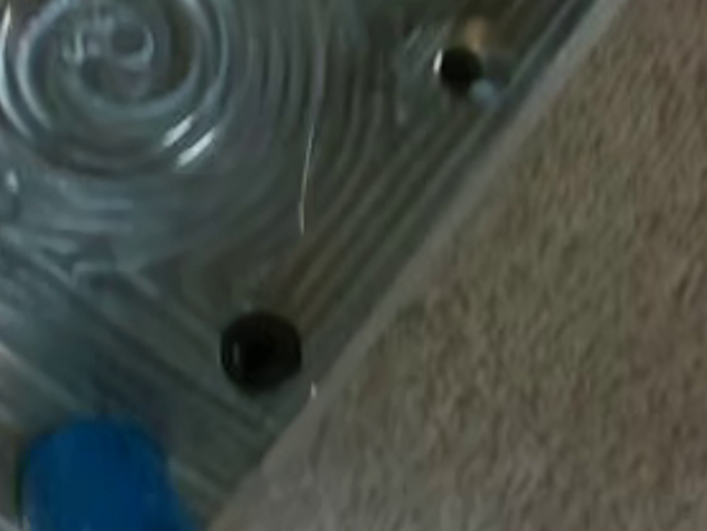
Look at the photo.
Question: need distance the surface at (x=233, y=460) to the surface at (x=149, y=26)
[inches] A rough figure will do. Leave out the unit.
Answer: 2

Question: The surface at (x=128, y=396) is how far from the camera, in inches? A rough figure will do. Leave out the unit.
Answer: 8

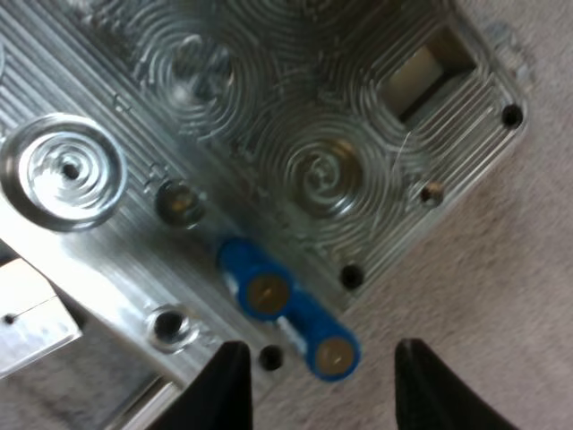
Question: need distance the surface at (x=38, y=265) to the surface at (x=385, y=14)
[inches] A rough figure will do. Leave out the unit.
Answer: 6

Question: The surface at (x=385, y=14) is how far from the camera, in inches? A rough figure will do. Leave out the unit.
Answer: 8

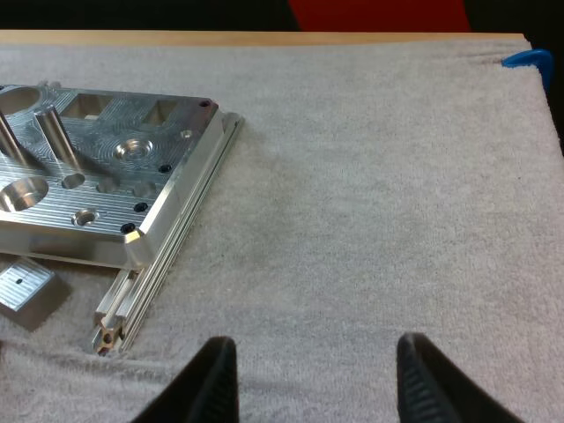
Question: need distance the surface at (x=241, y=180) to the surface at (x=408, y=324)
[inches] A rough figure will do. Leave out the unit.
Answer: 8

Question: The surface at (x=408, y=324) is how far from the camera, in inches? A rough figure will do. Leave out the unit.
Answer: 15

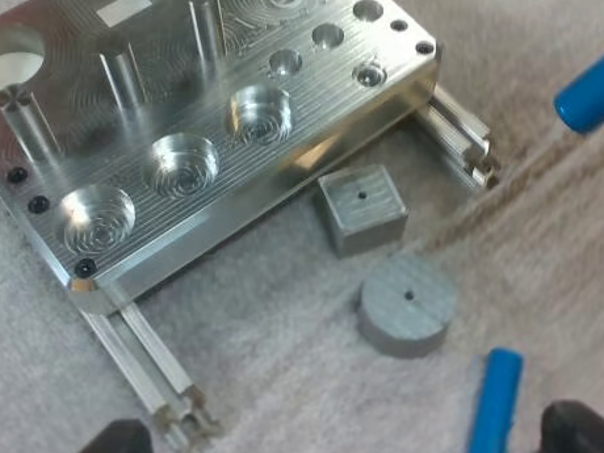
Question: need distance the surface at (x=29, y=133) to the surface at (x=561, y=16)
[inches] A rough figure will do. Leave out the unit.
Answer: 14

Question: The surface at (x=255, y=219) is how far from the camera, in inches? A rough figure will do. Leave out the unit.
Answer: 18

